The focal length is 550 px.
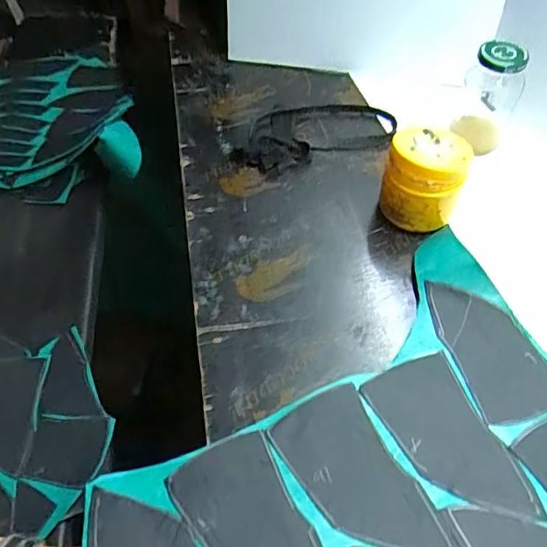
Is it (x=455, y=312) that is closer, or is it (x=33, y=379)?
(x=455, y=312)

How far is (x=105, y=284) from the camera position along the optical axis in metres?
1.160

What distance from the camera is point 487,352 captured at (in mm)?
564

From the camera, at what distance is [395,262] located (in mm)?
641

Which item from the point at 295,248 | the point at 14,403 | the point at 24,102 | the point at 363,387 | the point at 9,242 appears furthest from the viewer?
the point at 24,102

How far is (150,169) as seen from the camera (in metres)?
1.057

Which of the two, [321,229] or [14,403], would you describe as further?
[14,403]

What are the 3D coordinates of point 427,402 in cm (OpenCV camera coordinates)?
(14.7, 12.3, 52.7)

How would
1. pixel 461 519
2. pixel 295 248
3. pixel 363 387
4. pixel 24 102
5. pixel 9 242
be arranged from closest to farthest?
pixel 461 519 → pixel 363 387 → pixel 295 248 → pixel 9 242 → pixel 24 102

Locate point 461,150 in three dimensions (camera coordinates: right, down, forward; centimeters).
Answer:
(20.6, -13.4, 60.2)

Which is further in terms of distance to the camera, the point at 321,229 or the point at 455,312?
the point at 321,229

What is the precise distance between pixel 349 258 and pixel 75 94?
85.4 centimetres

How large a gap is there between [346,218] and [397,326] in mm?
157

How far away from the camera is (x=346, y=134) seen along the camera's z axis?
745 mm

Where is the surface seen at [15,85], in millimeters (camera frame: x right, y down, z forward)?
(-546, -398, 1165)

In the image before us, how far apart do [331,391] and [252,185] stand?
29.7 cm

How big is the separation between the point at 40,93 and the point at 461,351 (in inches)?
42.13

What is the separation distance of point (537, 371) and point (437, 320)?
0.354 feet

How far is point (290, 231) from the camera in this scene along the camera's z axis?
658 millimetres

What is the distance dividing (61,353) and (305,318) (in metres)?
0.406

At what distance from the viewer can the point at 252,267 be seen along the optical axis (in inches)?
25.13

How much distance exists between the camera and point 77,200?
1.019 meters

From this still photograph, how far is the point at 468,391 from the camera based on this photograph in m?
0.538
